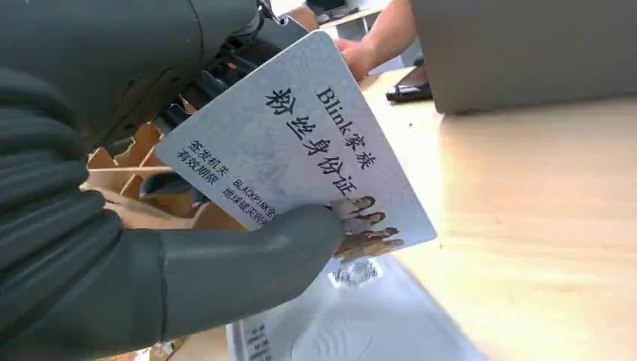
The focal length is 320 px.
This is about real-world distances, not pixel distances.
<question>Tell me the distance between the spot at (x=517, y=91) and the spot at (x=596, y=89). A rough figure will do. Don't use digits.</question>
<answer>six centimetres</answer>
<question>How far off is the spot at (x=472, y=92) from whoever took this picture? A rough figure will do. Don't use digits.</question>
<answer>thirty-three centimetres</answer>
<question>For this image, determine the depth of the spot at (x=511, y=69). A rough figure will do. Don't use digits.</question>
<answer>twenty-nine centimetres</answer>
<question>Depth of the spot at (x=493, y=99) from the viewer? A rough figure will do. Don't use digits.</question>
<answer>thirty-two centimetres</answer>
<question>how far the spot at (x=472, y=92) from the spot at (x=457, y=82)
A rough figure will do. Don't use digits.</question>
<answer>two centimetres</answer>
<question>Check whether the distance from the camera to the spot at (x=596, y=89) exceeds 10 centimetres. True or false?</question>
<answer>true</answer>
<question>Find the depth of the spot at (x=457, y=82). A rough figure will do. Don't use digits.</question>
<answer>thirty-two centimetres</answer>
